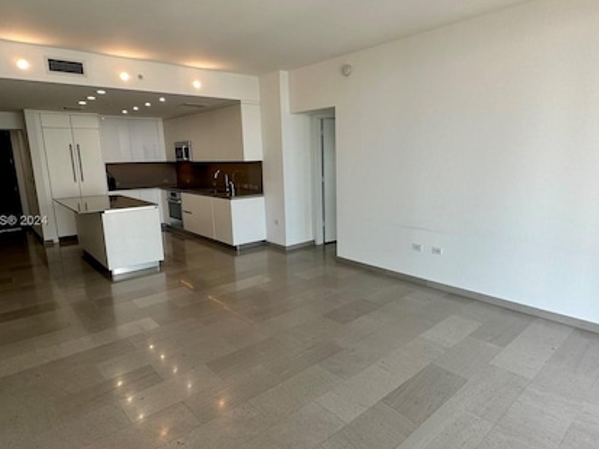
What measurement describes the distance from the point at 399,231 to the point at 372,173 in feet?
2.66

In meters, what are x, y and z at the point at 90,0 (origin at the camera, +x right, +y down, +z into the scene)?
(-1.61, -1.75, 2.98)

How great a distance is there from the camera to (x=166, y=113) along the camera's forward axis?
7.37m

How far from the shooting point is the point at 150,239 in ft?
16.9

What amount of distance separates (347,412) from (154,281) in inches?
132

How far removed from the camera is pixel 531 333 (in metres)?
2.97

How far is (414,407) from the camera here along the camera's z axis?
2205 millimetres

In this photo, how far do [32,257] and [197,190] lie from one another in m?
2.80

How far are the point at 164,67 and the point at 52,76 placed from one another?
125 cm

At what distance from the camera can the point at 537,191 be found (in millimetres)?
3108

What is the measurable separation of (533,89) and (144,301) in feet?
14.1

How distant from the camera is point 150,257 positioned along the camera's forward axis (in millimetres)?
5179

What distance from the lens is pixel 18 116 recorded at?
24.2 feet

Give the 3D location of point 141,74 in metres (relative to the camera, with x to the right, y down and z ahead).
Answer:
(-1.95, -1.88, 4.76)

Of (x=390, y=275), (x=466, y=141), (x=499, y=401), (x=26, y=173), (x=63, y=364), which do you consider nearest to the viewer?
(x=499, y=401)

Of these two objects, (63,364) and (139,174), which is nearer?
(63,364)

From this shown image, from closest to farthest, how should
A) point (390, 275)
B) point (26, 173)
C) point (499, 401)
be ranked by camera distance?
point (499, 401) < point (390, 275) < point (26, 173)

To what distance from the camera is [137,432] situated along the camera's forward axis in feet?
7.04

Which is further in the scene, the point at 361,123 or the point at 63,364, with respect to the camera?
the point at 361,123

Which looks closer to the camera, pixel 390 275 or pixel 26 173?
pixel 390 275

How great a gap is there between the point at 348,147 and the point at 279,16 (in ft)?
6.25

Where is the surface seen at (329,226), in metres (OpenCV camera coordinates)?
(0.55, 0.03, 6.30)

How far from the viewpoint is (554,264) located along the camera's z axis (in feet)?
10.1
